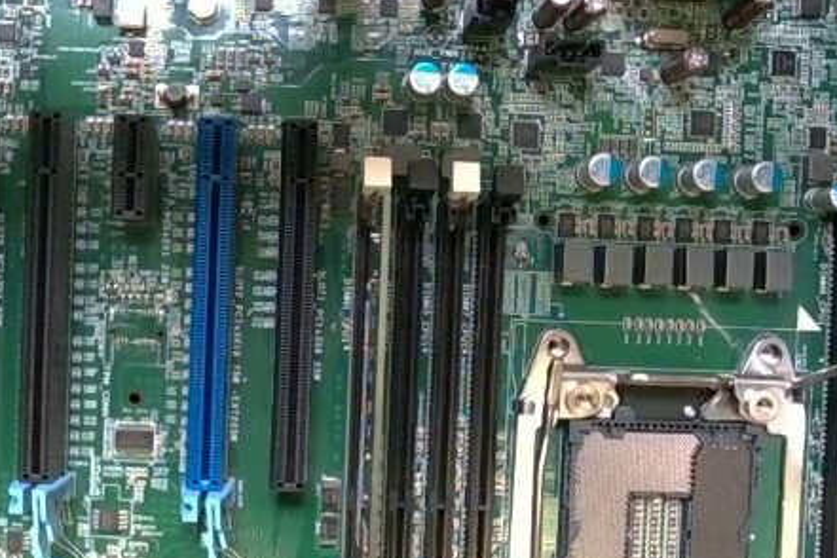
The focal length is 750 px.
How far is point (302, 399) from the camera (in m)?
0.187
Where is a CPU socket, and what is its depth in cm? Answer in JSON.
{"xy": [653, 528], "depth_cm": 19.3}
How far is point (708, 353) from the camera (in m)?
0.194
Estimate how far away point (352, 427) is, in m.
0.192
